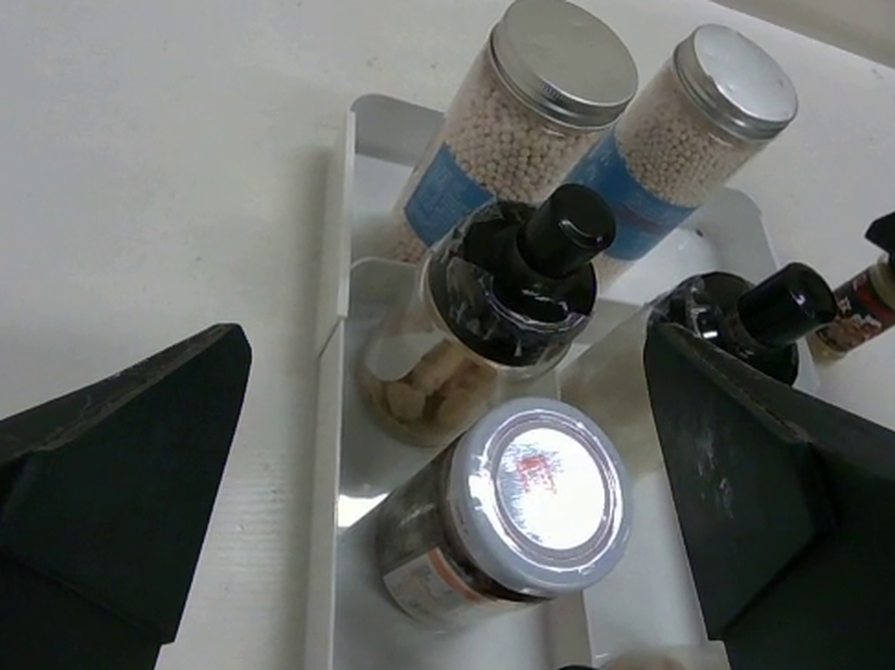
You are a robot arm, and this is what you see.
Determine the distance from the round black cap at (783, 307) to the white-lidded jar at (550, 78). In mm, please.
Best guess: 115 millimetres.

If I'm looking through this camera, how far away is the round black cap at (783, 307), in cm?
I'd estimate 25.1 centimetres.

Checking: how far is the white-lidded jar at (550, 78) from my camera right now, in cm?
It's roughly 25.1 centimetres from the lens.

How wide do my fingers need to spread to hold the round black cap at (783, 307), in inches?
About 1.2 inches, judging by the image.

